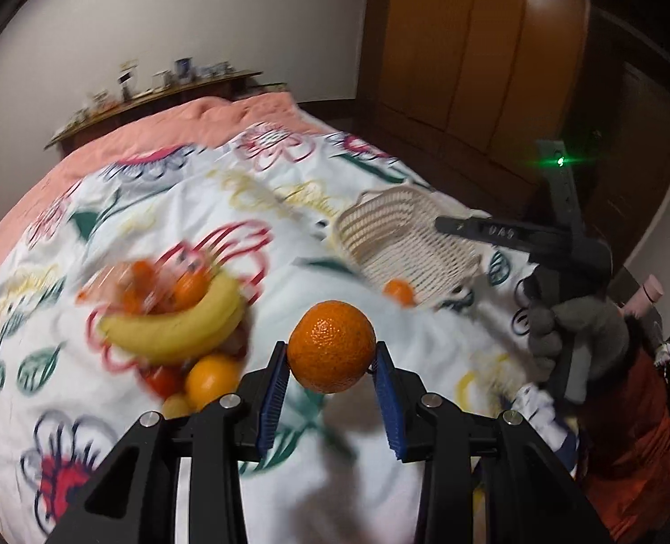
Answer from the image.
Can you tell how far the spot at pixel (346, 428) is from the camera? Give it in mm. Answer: Depth: 139 millimeters.
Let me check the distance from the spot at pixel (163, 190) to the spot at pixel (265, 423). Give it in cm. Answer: About 44.9 centimeters apart.
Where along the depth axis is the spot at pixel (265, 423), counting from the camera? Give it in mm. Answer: Depth: 68 millimeters.
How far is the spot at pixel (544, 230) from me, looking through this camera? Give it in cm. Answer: The spot at pixel (544, 230) sits about 15.5 centimeters away.
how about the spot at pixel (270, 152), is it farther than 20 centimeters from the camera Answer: yes
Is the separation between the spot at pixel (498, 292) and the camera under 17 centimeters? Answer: no
